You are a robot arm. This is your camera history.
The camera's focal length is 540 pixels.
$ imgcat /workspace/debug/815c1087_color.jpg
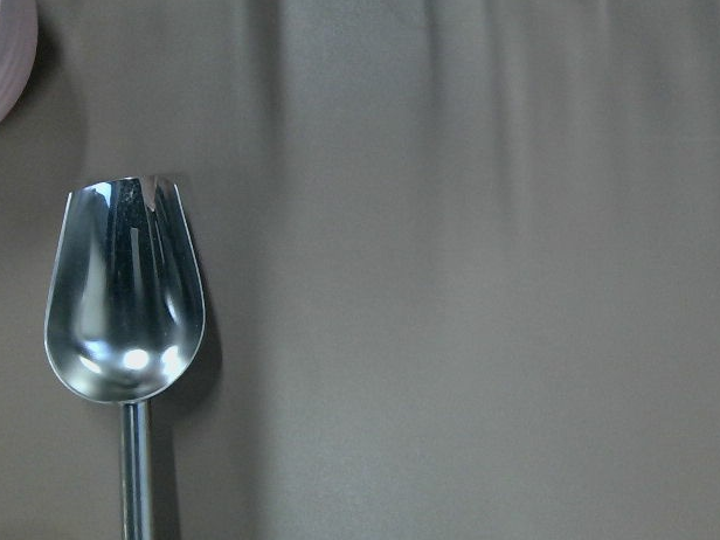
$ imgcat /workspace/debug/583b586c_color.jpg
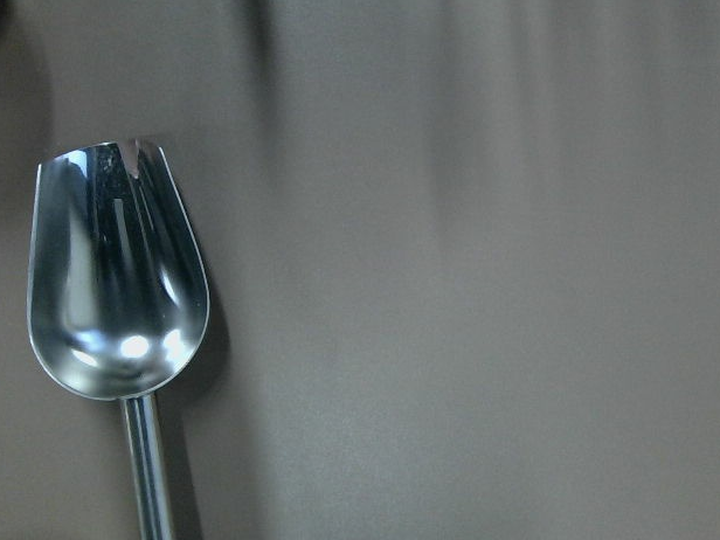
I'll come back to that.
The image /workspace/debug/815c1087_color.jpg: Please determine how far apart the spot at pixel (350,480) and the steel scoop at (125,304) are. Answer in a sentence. The direct distance between the spot at pixel (350,480) and the steel scoop at (125,304) works out to 19.1 centimeters.
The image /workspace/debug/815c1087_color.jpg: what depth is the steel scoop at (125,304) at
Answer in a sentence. The steel scoop at (125,304) has a depth from the camera of 34.4 centimeters.
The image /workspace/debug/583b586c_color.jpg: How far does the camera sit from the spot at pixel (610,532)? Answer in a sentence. The spot at pixel (610,532) appears at a camera distance of 36.3 centimeters.
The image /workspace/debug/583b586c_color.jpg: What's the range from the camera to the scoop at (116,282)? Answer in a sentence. The depth of the scoop at (116,282) is 30.6 centimeters.
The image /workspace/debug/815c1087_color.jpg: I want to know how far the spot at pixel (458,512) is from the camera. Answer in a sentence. The spot at pixel (458,512) lies at roughly 37.6 centimeters from the camera.
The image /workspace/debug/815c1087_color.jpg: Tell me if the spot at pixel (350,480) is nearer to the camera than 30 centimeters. No.
